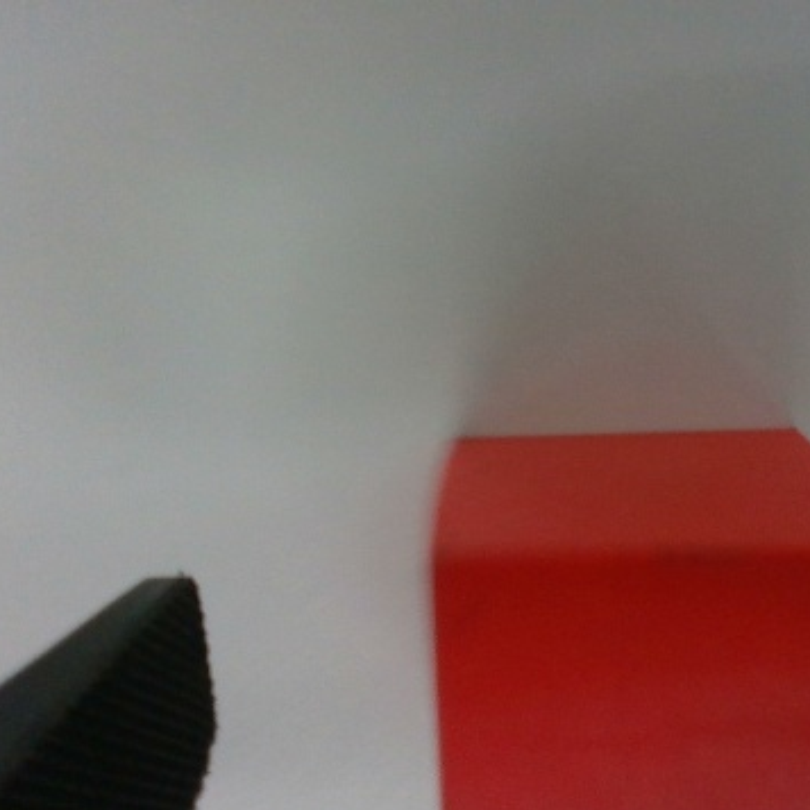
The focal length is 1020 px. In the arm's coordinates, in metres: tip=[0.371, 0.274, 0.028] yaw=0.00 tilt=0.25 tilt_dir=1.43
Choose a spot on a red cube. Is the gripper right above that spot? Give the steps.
Red cube: at (686, 588)
Spot straight below the gripper: (549, 690)
Offset right in the image ≈ 0.014 m
Offset up in the image ≈ 0.015 m
Image right, in the arm's axes = (cos(yaw), sin(yaw)) = (cos(0.00), sin(0.00)) = (1.000, 0.000)
Image up, in the arm's axes = (-sin(yaw), cos(yaw)) = (0.000, 1.000)
Move = offset right × image right + offset up × image up = 0.014 × (1.000, 0.000) + 0.015 × (0.000, 1.000) = (0.014, 0.015) m
New position = tip + move = (0.371, 0.274) + (0.014, 0.015) = (0.385, 0.289) m
Distance to move = √(0.014² + 0.015²) = 0.021 m
Lined up (within 0.02 m)? 0.021 ≥ 0.02, so no
